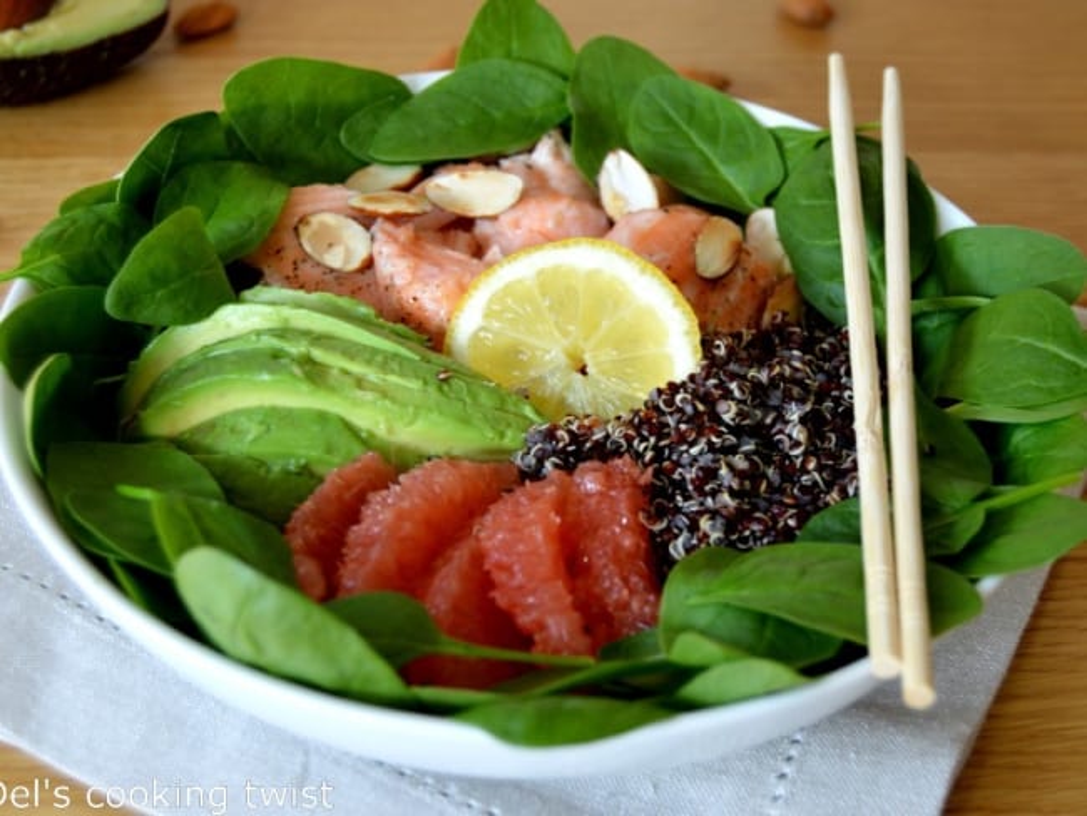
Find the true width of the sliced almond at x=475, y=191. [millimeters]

13 mm

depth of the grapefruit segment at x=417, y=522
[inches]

16.5 in

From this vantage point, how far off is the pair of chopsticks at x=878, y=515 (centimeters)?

39.9 cm

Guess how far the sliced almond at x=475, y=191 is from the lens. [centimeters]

53.6 cm

